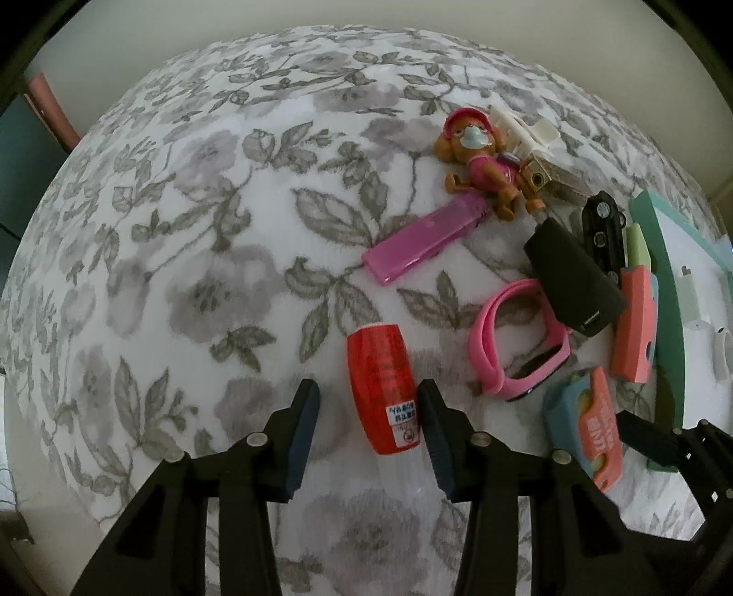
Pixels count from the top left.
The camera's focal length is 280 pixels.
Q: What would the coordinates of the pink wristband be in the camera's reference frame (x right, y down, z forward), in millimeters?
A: [60, 31, 108]
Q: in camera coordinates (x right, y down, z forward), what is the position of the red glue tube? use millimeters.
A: [7, 27, 105]
